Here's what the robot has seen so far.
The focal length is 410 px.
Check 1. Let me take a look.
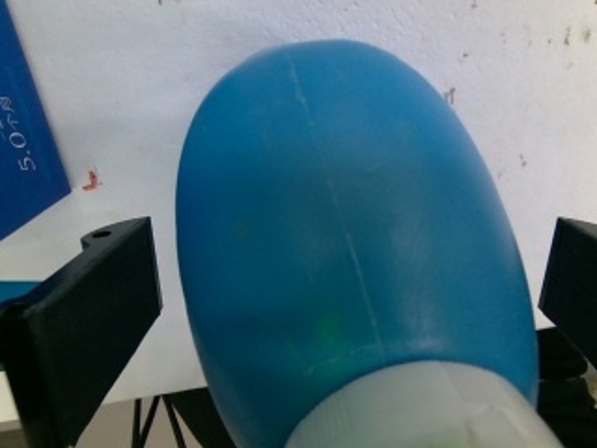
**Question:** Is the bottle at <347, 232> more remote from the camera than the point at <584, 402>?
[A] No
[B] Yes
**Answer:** A

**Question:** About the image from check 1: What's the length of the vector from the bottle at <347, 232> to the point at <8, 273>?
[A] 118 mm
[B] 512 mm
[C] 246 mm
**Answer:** C

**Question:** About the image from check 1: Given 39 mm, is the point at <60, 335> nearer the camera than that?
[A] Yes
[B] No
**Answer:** B

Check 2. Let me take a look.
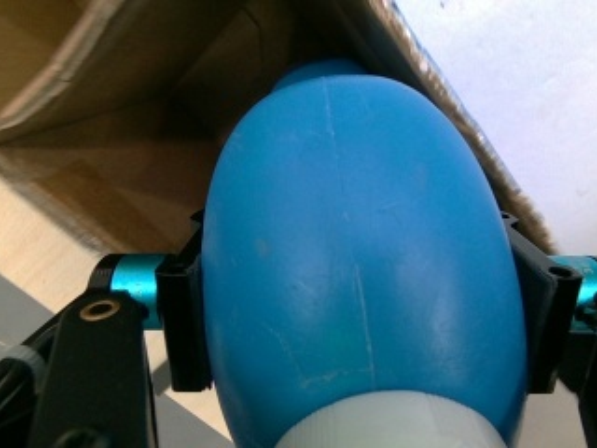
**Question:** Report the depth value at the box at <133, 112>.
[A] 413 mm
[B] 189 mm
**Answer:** B

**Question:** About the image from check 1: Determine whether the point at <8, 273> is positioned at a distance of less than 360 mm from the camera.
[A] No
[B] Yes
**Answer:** B

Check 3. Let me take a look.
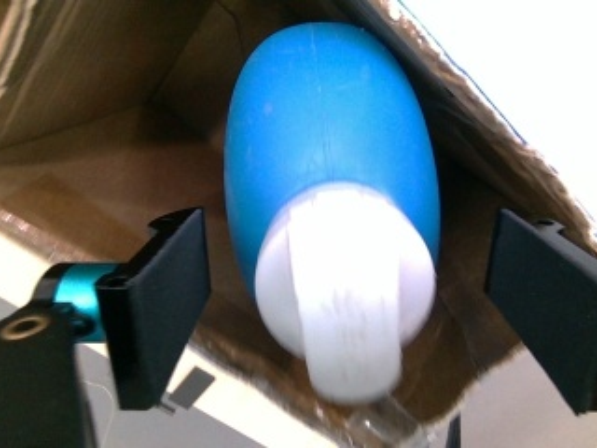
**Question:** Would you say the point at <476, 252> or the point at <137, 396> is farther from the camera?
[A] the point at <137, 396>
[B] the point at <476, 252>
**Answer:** B

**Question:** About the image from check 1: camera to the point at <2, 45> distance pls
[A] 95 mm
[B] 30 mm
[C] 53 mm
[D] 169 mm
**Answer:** D

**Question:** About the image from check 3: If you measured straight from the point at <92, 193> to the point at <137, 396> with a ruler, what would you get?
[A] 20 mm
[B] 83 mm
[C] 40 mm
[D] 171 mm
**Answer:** B

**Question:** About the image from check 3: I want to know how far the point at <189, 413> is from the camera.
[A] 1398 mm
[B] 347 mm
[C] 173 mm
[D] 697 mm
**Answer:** B

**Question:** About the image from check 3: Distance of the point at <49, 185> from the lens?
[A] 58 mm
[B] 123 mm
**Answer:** B

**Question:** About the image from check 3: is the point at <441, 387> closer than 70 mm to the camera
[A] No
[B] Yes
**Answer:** A

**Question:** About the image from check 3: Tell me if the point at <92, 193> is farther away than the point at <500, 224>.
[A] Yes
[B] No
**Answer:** A

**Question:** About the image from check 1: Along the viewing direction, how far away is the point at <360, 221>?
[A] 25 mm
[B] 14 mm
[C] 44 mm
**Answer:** C

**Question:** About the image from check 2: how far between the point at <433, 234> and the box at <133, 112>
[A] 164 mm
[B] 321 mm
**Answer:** A

